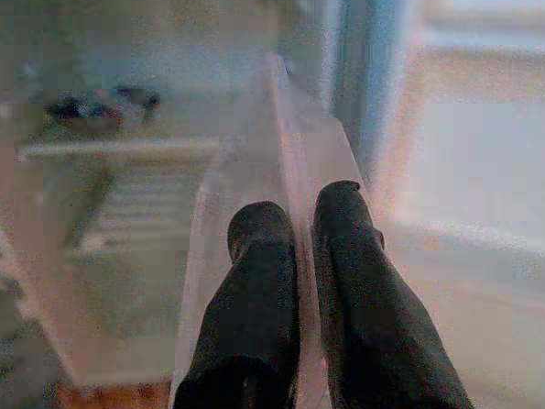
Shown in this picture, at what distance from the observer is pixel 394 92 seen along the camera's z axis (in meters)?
0.27

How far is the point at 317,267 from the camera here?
0.08m

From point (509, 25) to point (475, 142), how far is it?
0.08 m

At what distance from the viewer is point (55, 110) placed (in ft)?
1.66

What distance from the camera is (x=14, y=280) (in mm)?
476

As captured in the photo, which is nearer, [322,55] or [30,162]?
[322,55]

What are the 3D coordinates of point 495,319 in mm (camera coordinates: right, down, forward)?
(212, 109, 347)

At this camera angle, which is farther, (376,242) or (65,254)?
(65,254)

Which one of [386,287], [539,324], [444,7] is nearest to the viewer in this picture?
[386,287]

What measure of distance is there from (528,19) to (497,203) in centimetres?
13.5

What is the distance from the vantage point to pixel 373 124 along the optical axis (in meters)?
0.28

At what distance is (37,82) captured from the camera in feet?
1.74

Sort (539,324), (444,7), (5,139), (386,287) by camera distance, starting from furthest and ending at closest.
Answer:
(5,139), (539,324), (444,7), (386,287)

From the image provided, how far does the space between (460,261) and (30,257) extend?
1.721 feet

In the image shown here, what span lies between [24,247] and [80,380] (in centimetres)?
25.6

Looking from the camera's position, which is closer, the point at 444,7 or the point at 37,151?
the point at 444,7

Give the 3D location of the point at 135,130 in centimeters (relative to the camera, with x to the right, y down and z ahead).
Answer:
(-18.3, -9.8, 49.4)

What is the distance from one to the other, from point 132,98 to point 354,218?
0.51 m

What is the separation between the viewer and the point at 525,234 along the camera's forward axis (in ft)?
0.96

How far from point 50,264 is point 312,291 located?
56.7cm

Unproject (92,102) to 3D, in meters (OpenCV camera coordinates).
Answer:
(-0.239, -0.136, 0.493)

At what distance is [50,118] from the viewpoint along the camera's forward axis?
19.98 inches

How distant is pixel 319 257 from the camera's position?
80 millimetres
